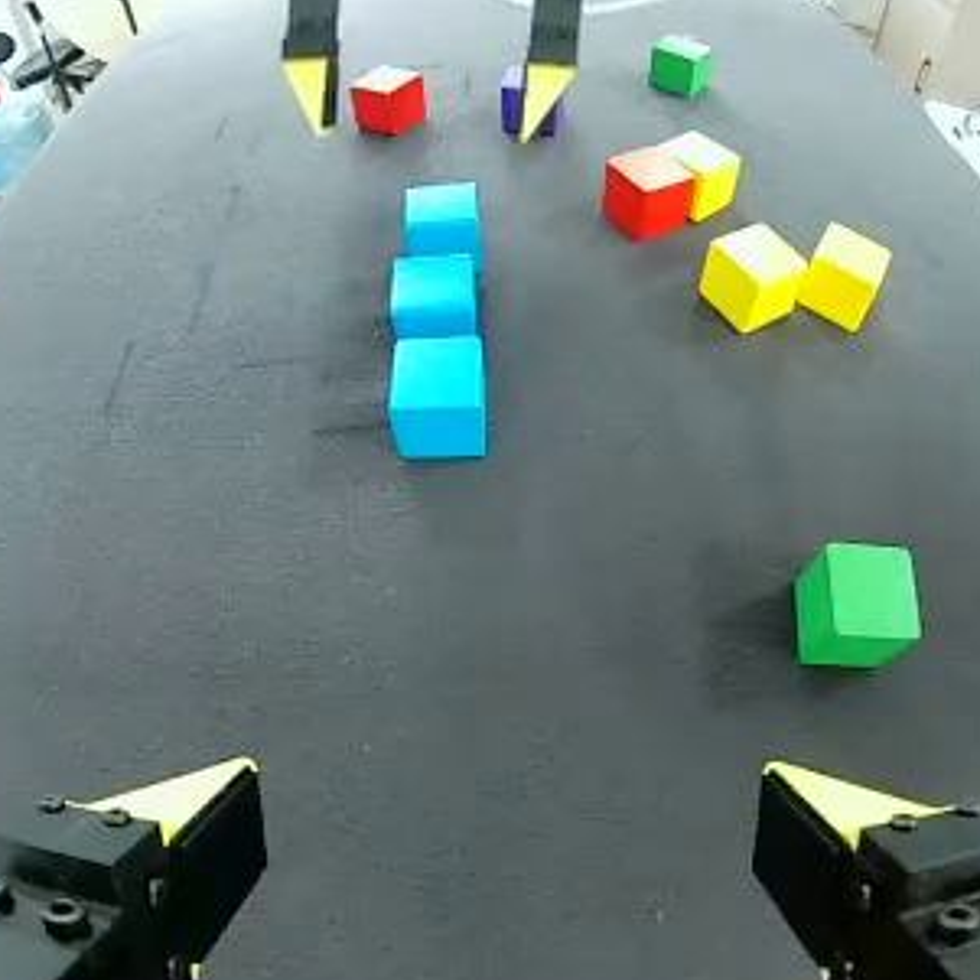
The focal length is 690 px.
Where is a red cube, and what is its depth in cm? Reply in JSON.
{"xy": [646, 183], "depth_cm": 27.3}
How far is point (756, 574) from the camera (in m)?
0.22
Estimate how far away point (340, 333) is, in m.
0.27
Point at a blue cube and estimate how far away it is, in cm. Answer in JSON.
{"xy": [434, 376], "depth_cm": 22.3}
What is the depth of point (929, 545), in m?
0.22
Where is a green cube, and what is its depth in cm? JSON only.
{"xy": [854, 597], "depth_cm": 18.4}
